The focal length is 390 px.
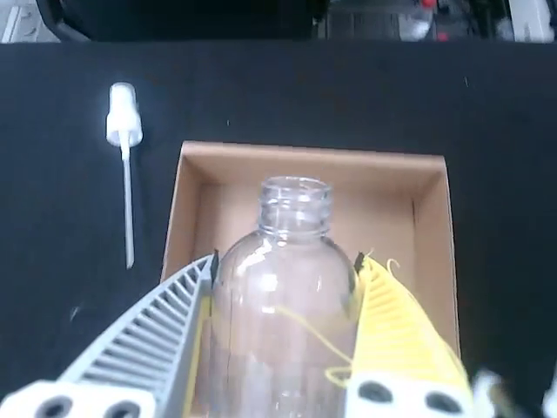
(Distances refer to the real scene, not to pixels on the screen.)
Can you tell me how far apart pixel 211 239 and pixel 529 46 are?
27.9 centimetres

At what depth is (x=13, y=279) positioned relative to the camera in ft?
0.901

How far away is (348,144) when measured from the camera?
28.6cm

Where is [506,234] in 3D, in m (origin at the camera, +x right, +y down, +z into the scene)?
(0.156, 0.020, 0.260)

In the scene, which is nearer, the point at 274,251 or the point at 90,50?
the point at 274,251

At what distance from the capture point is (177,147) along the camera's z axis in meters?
0.294

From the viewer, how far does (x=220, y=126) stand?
0.297 m

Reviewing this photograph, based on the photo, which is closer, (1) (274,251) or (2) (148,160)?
(1) (274,251)

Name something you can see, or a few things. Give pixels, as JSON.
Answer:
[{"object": "clear bottle", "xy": [287, 218]}]

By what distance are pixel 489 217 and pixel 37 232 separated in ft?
1.022

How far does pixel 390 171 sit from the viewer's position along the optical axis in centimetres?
24.3

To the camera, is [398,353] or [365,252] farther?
[365,252]

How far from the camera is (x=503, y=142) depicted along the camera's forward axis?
278mm

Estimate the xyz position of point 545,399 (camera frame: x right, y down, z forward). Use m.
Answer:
(0.163, 0.115, 0.231)

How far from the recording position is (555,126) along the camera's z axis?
0.278 metres

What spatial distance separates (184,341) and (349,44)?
28.2cm

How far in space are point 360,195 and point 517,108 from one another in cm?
13.2

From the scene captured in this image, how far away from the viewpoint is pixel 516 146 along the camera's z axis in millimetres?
276
